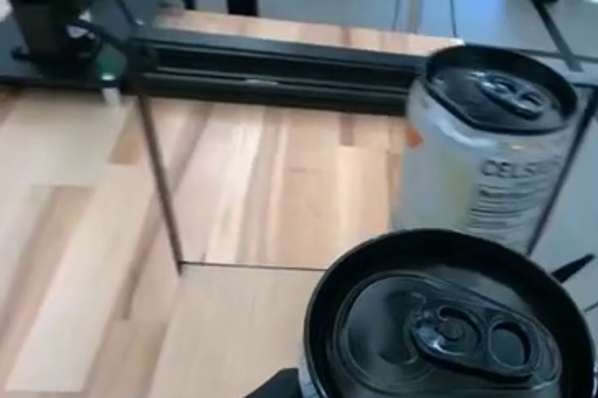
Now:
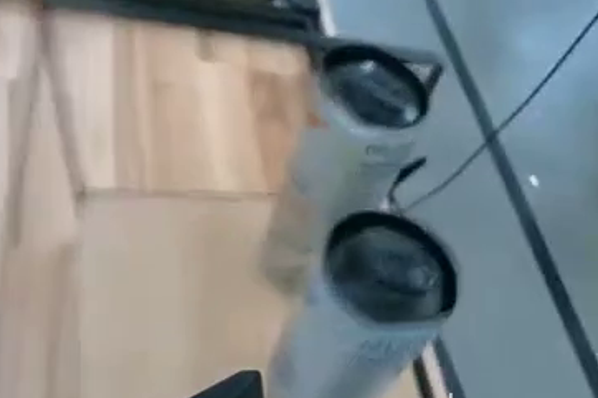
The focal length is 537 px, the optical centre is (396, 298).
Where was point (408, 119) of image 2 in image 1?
[546, 124]
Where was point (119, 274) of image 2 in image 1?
[202, 350]
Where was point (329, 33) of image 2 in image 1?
hidden
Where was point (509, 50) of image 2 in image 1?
out of view
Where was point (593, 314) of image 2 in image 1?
out of view
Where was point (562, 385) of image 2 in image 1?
out of view
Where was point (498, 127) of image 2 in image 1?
out of view
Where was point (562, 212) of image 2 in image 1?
out of view
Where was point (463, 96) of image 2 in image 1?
out of view
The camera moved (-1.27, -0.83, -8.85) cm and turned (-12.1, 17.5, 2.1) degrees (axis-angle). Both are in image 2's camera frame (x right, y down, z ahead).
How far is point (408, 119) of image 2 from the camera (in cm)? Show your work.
In image 1: (546, 124)
Lens distortion: small
Corrected for the turn = (546, 124) rotated by (12.1, -17.5, -2.1) degrees = (375, -7)
Parallax in y = -7 - 119 = -126 px
Pixels from centre = -7 - 298 = -305 px
Depth = (focal length × move down - pixels from centre × move ahead) / parallax = (537 × (-0.83) - (-305) × (-8.85)) / (-126) = (-445.71 - 2699.25) / (-126) = -3144.96 / (-126) = 25.0 cm
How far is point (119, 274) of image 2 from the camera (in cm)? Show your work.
In image 1: (202, 350)
Lens distortion: small
Corrected for the turn = (202, 350) rotated by (12.1, -17.5, -2.1) degrees = (-14, 246)
Parallax in x = -14 - 119 = -133 px
Pixels from centre = -14 - 396 = -410 px
Depth = (focal length × move right - pixels from centre × move ahead) / parallax = (537 × (-1.27) - (-410) × (-8.85)) / (-133) = (-681.99 - 3628.5) / (-133) = -4310.49 / (-133) = 32.4 cm
